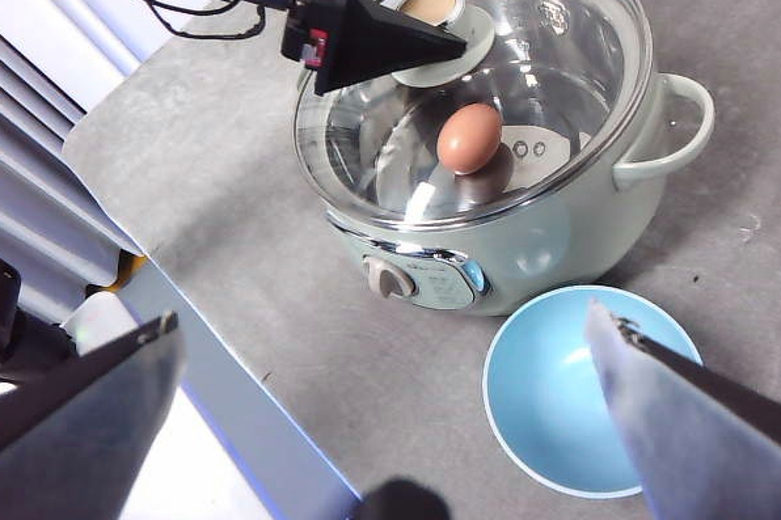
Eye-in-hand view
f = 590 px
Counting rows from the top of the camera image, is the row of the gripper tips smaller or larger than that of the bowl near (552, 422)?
smaller
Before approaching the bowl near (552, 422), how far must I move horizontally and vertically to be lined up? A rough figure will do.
right by 10 cm, then down by 18 cm
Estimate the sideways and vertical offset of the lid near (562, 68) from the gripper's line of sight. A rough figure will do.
right by 13 cm, then up by 1 cm
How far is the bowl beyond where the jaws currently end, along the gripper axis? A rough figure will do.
about 18 cm
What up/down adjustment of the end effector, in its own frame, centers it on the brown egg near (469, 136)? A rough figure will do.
down by 3 cm
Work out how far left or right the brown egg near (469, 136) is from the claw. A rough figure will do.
right by 6 cm
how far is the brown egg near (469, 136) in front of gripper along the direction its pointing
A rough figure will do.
about 30 cm
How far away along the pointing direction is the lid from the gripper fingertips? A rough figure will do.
about 34 cm
